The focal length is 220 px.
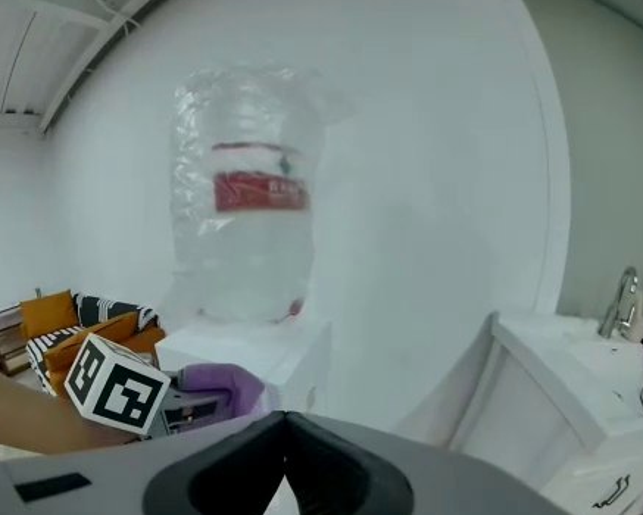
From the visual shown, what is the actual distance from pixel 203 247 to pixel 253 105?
22.8 centimetres

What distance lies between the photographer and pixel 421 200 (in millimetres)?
648

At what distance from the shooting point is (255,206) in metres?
0.309

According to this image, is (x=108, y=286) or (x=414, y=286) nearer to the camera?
(x=414, y=286)

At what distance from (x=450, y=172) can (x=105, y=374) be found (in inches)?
32.41

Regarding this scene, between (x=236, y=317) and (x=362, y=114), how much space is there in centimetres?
69.8

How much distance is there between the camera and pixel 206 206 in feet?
0.974

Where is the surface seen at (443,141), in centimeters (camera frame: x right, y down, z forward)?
(36.1, -34.9, 61.4)

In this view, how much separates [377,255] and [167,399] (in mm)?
646

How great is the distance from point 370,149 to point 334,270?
1.293 ft

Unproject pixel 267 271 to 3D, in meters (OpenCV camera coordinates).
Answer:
(-0.086, 0.021, 0.347)

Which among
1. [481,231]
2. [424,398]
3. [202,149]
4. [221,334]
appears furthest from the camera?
[424,398]

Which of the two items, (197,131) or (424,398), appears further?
(424,398)

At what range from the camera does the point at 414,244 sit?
0.665 m

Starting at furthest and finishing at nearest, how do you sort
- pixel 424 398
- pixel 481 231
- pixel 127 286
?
pixel 127 286 → pixel 424 398 → pixel 481 231

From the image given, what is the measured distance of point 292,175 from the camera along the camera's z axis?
34.4 centimetres

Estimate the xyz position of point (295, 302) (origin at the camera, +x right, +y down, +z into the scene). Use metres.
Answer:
(-0.047, 0.080, 0.391)

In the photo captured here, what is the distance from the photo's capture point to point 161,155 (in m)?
0.932

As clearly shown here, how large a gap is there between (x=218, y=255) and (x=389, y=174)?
0.558 meters

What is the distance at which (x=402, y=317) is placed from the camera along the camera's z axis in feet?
2.276

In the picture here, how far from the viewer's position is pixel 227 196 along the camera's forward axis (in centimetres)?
29.6

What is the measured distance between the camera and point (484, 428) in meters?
0.529
